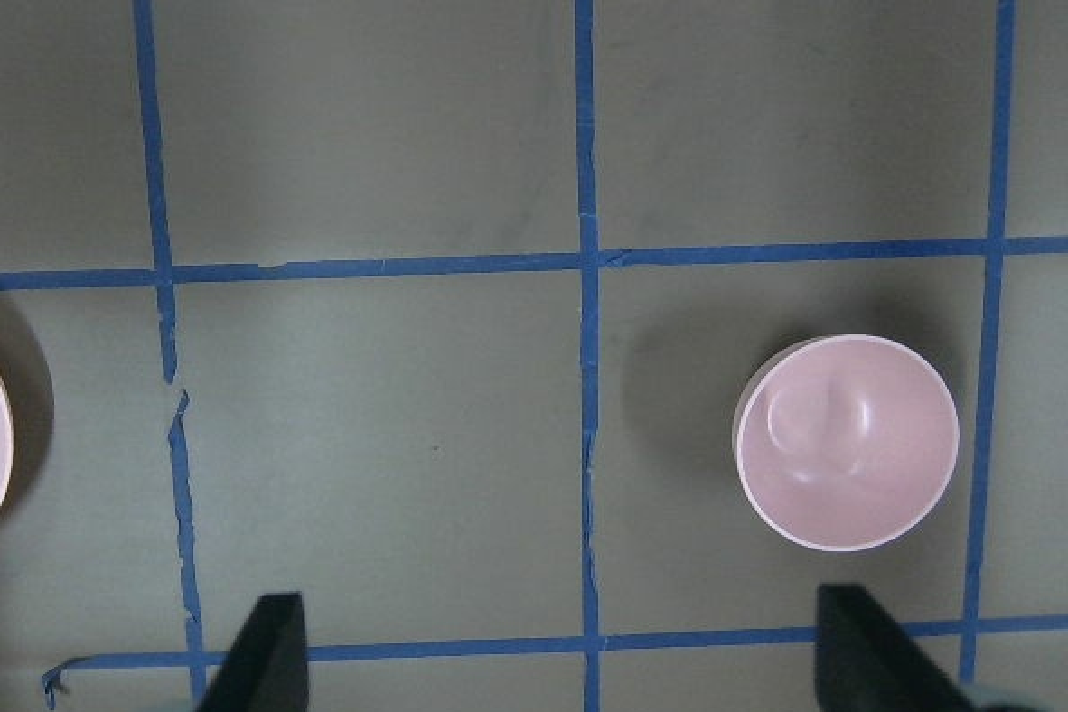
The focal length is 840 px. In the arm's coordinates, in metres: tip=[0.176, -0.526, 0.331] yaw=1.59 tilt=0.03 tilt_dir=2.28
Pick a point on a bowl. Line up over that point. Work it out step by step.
Bowl: at (844, 420)
Where the gripper would land: (506, 358)
Error right in the picture ≈ 0.198 m
Error up in the picture ≈ -0.042 m
Picture right, in the arm's axes = (cos(yaw), sin(yaw)) = (cos(1.59), sin(1.59)) = (-0.019, 1.000)
Picture up, in the arm's axes = (-sin(yaw), cos(yaw)) = (-1.000, -0.019)
Move = error right · picture right + error up · picture up = 0.198 · (-0.019, 1.000) + (-0.042) · (-1.000, -0.019) = (0.038, 0.199) m
New position = tip + move = (0.176, -0.526) + (0.038, 0.199) = (0.214, -0.327) m
Length of the move = √(0.038² + 0.199²) = 0.203 m
Lined up before the move (within 0.02 m)? 0.203 ≥ 0.02, so no
